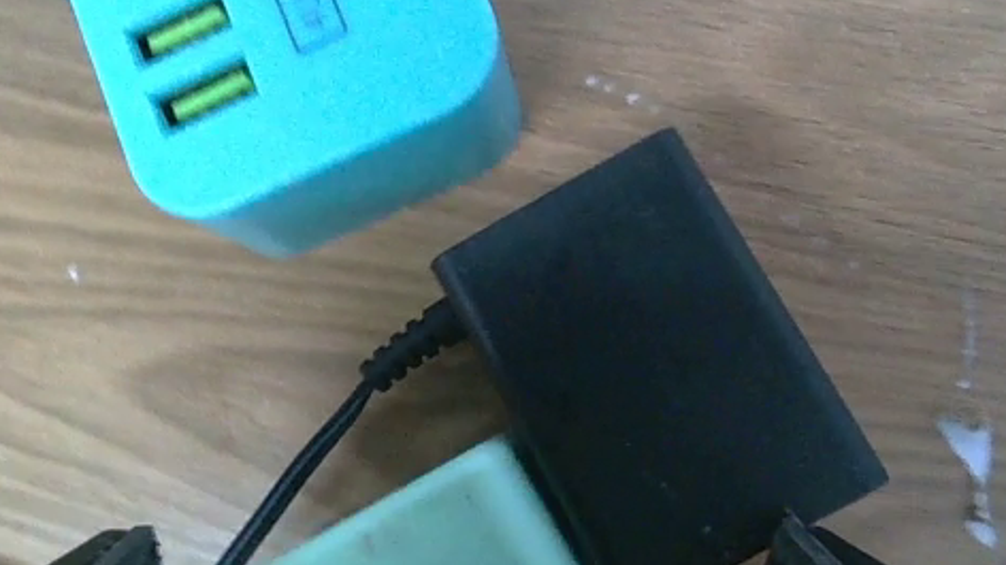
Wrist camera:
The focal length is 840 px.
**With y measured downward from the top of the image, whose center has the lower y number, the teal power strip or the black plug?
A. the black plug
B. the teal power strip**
B

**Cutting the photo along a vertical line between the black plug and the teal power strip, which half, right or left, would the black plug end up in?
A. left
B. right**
B

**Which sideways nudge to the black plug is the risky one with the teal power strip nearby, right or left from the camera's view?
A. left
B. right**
A

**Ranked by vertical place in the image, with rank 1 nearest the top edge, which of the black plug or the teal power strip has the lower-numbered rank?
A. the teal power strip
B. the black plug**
A

